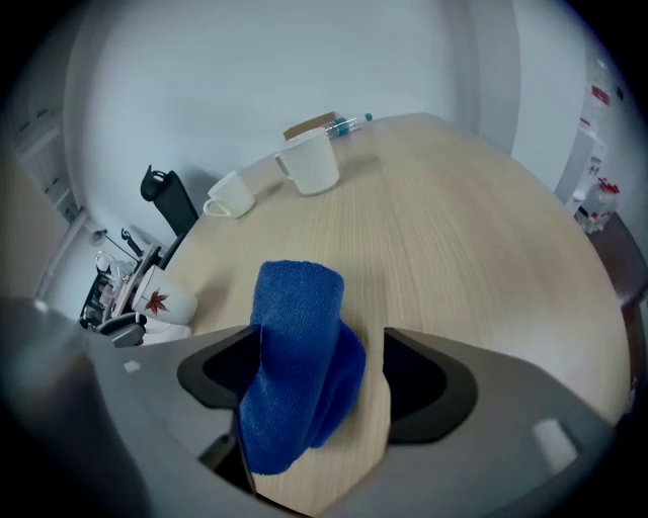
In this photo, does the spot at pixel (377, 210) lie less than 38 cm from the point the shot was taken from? Yes
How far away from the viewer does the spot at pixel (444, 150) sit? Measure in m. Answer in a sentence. The spot at pixel (444, 150) sits 0.229 m from the camera.
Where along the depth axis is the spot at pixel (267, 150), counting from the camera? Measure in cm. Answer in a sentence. From the viewpoint of this photo, the spot at pixel (267, 150) is 70.7 cm away.
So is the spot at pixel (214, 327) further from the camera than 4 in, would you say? Yes
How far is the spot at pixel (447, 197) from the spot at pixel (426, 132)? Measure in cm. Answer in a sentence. The direct distance between the spot at pixel (447, 197) and the spot at pixel (426, 132) works out to 31.8 cm.
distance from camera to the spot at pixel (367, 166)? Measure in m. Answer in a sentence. The spot at pixel (367, 166) appears at a camera distance of 0.275 m.
